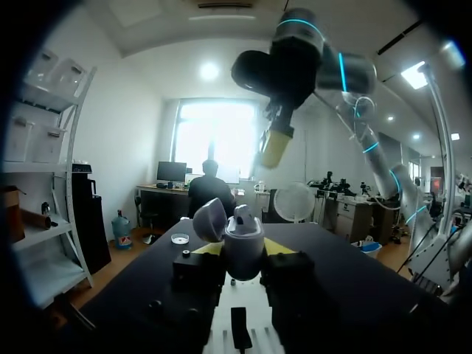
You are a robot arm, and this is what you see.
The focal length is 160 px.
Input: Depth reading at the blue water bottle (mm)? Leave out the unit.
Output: 1353
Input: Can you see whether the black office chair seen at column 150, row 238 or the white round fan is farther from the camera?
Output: black office chair
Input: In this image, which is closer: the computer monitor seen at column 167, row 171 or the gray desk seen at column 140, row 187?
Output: gray desk
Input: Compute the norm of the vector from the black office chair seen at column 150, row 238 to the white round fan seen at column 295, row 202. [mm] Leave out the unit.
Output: 1963
